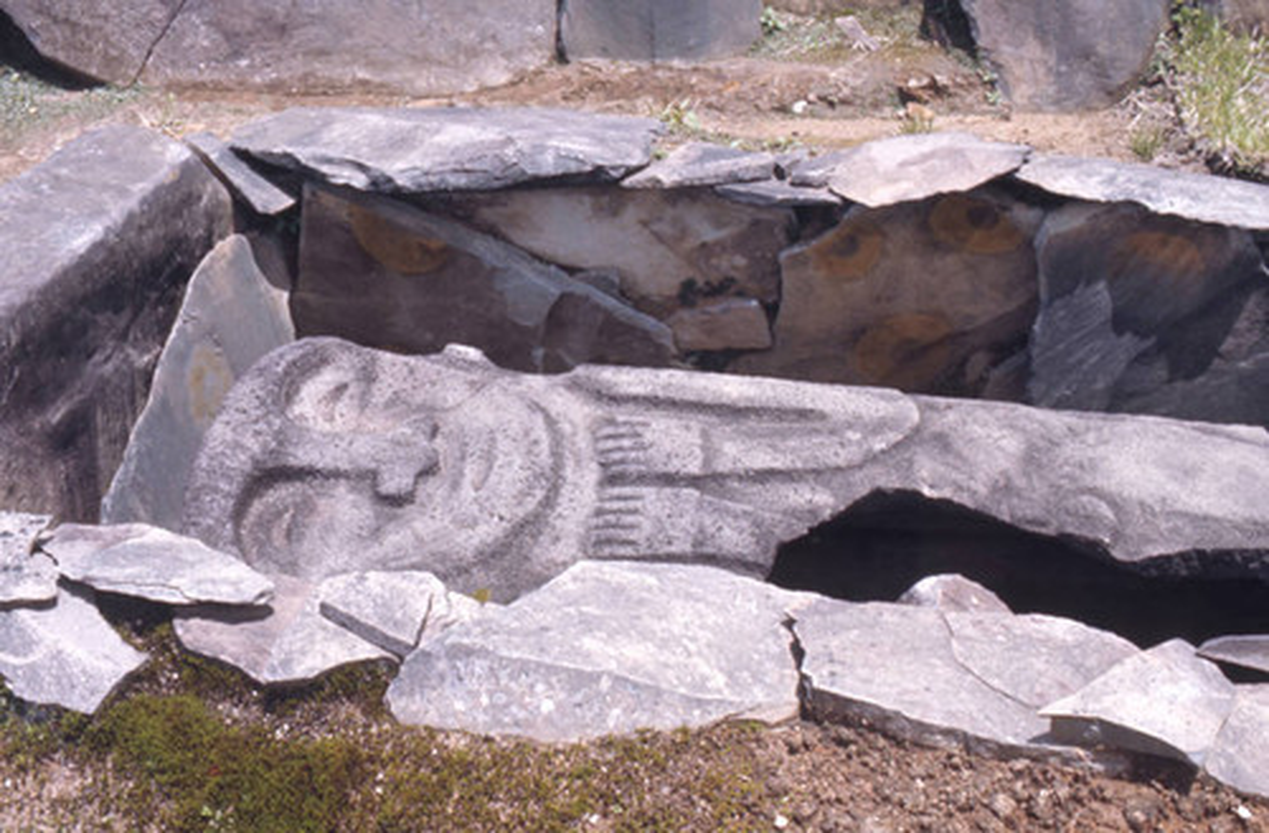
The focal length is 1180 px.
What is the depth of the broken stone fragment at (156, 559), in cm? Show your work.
Opposite edges: (43, 543), (273, 589)
Actual size ≈ 39.0 cm
Size in pixels = sqrt((273 - 43)^2 + (589 - 543)^2) = 235 px
Distance = focal length * actual size / size in pixels = 1180 * 39.0 / 235 = 195.8 cm
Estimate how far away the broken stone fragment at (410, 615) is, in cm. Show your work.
Opposite edges: (318, 587), (482, 603)
Actual size ≈ 26.4 cm
Size in pixels = sqrt((482 - 318)^2 + (603 - 587)^2) = 165 px
Distance = focal length * actual size / size in pixels = 1180 * 26.4 / 165 = 188.8 cm
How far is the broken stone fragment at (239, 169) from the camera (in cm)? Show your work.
Opposite edges: (186, 135), (284, 211)
Actual size ≈ 34.3 cm
Size in pixels = sqrt((284 - 186)^2 + (211 - 135)^2) = 124 px
Distance = focal length * actual size / size in pixels = 1180 * 34.3 / 124 = 326.4 cm
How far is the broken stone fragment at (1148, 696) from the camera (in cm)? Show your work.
Opposite edges: (1044, 708), (1213, 744)
Actual size ≈ 24.5 cm
Size in pixels = sqrt((1213 - 1044)^2 + (744 - 708)^2) = 173 px
Distance = focal length * actual size / size in pixels = 1180 * 24.5 / 173 = 167.1 cm
